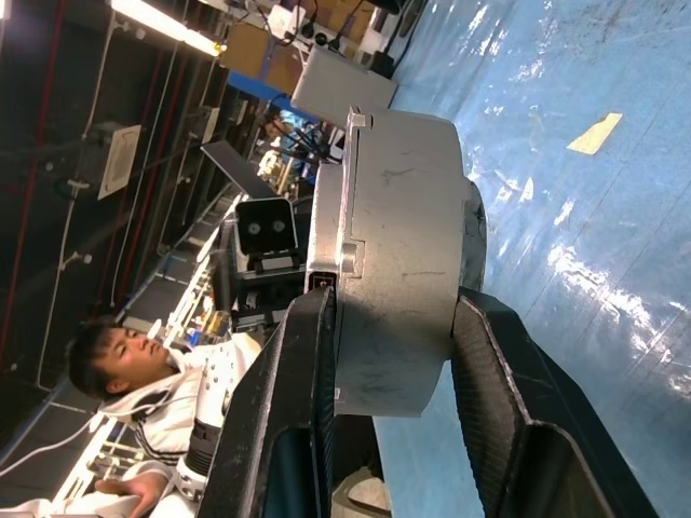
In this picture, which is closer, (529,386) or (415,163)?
(529,386)

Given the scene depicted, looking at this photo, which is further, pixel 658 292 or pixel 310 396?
pixel 658 292

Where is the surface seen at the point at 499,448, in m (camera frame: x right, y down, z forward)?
(0.025, 0.030, 0.066)

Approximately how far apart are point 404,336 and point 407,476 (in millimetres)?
212

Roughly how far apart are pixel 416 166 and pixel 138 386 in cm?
107.7

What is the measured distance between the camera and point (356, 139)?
10.2 cm

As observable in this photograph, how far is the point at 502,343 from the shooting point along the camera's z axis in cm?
7.0

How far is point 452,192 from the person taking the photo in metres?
0.096

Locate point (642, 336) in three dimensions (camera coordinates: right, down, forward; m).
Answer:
(0.110, 0.028, 0.153)

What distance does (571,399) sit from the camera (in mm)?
63

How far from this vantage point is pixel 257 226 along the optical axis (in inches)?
8.61

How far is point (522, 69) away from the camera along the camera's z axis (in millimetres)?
318

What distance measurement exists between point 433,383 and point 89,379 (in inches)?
43.25

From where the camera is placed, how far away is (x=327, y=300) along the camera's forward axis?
0.086 m

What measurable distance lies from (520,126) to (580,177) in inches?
3.53

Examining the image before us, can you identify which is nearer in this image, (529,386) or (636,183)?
(529,386)

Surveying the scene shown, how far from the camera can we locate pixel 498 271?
253 mm

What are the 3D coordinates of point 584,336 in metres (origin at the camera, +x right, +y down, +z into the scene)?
(0.103, 0.032, 0.178)

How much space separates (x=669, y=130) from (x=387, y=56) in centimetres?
75.2

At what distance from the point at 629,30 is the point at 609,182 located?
0.302ft

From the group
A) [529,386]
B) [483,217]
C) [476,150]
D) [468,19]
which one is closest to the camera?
[529,386]

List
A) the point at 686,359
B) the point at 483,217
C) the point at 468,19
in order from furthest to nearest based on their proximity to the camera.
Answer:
the point at 468,19 > the point at 686,359 > the point at 483,217

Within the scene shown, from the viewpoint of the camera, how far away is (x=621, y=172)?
19.2cm
